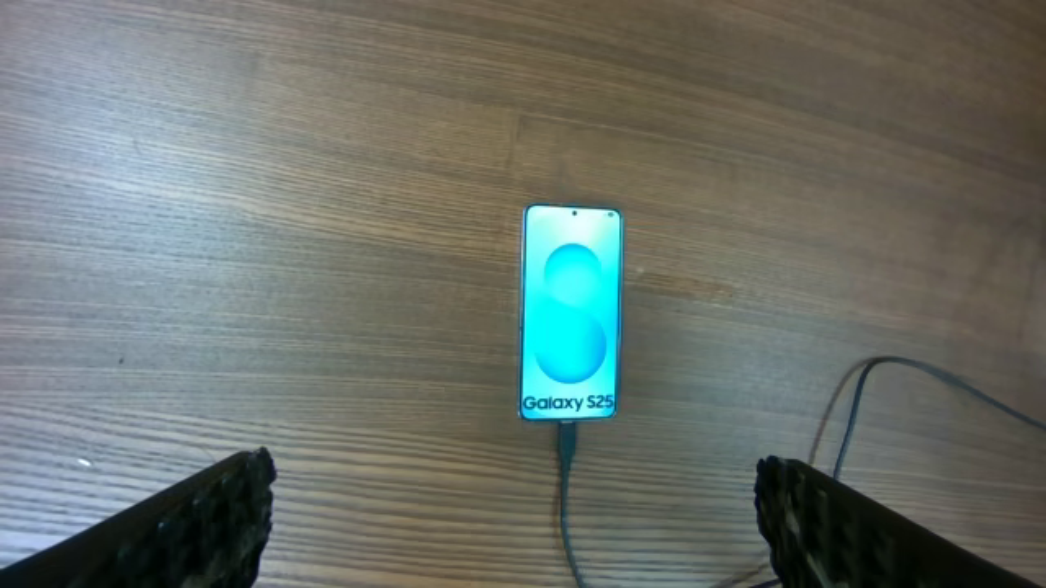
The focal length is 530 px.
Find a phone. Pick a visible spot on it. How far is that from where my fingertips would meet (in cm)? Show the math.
Where the fingertips would meet: pixel (518, 482), depth ≈ 9.5 cm
Phone: pixel (572, 234), depth ≈ 35.7 cm
Ahead = object depth − fingertip depth = 35.7 − 9.5 = 26.2 cm
Right of the fingertips ≈ 3.4 cm
Down from the fingertips ≈ -7.5 cm
Straight-line distance = √(ahead² + right² + down²) = √(26.2² + 3.4² + (-7.5)²) = 27.5 cm
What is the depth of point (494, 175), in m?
0.352
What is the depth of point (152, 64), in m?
0.303
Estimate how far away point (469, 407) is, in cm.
35.1
